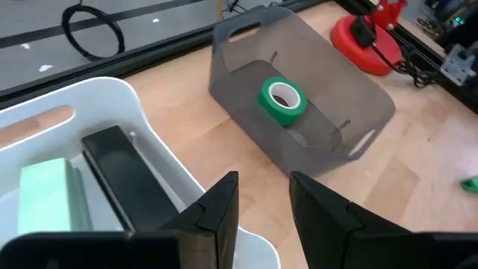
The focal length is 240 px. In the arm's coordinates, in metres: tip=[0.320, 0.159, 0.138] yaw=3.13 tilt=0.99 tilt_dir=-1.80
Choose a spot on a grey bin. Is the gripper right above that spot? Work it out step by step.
Grey bin: at (350, 82)
Spot straight below the gripper: (203, 242)
Error right in the picture ≈ 0.160 m
Error up in the picture ≈ 0.186 m
Picture right, in the arm's axes = (cos(yaw), sin(yaw)) = (cos(3.13), sin(3.13)) = (-1.000, 0.012)
Picture up, in the arm's axes = (-sin(yaw), cos(yaw)) = (-0.012, -1.000)
Move = error right × picture right + error up × picture up = 0.160 × (-1.000, 0.012) + 0.186 × (-0.012, -1.000) = (-0.162, -0.184) m
New position = tip + move = (0.320, 0.159) + (-0.162, -0.184) = (0.158, -0.025) m
Length of the move = √((-0.162)² + (-0.184)²) = 0.245 m
Lined up (within 0.02 m)? 0.245 ≥ 0.02, so no
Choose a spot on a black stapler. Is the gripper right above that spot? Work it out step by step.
Black stapler: at (123, 175)
Spot straight below the gripper: (203, 242)
Error right in the picture ≈ -0.072 m
Error up in the picture ≈ 0.032 m
Picture right, in the arm's axes = (cos(yaw), sin(yaw)) = (cos(3.13), sin(3.13)) = (-1.000, 0.012)
Picture up, in the arm's axes = (-sin(yaw), cos(yaw)) = (-0.012, -1.000)
Move = error right × picture right + error up × picture up = -0.072 × (-1.000, 0.012) + 0.032 × (-0.012, -1.000) = (0.072, -0.033) m
New position = tip + move = (0.320, 0.159) + (0.072, -0.033) = (0.392, 0.126) m
Length of the move = √(0.072² + (-0.033)²) = 0.079 m
Lined up (within 0.02 m)? 0.079 ≥ 0.02, so no
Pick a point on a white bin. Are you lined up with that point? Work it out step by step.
White bin: at (112, 103)
Spot straight below the gripper: (203, 242)
Error right in the picture ≈ -0.094 m
Error up in the picture ≈ 0.086 m
Picture right, in the arm's axes = (cos(yaw), sin(yaw)) = (cos(3.13), sin(3.13)) = (-1.000, 0.012)
Picture up, in the arm's axes = (-sin(yaw), cos(yaw)) = (-0.012, -1.000)
Move = error right × picture right + error up × picture up = -0.094 × (-1.000, 0.012) + 0.086 × (-0.012, -1.000) = (0.093, -0.087) m
New position = tip + move = (0.320, 0.159) + (0.093, -0.087) = (0.413, 0.072) m
Length of the move = √(0.093² + (-0.087)²) = 0.127 m
Lined up (within 0.02 m)? 0.127 ≥ 0.02, so no
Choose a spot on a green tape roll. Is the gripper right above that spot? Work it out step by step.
Green tape roll: at (282, 101)
Spot straight below the gripper: (203, 242)
Error right in the picture ≈ 0.087 m
Error up in the picture ≈ 0.176 m
Picture right, in the arm's axes = (cos(yaw), sin(yaw)) = (cos(3.13), sin(3.13)) = (-1.000, 0.012)
Picture up, in the arm's axes = (-sin(yaw), cos(yaw)) = (-0.012, -1.000)
Move = error right × picture right + error up × picture up = 0.087 × (-1.000, 0.012) + 0.176 × (-0.012, -1.000) = (-0.089, -0.175) m
New position = tip + move = (0.320, 0.159) + (-0.089, -0.175) = (0.231, -0.016) m
Length of the move = √((-0.089)² + (-0.175)²) = 0.196 m
Lined up (within 0.02 m)? 0.196 ≥ 0.02, so no
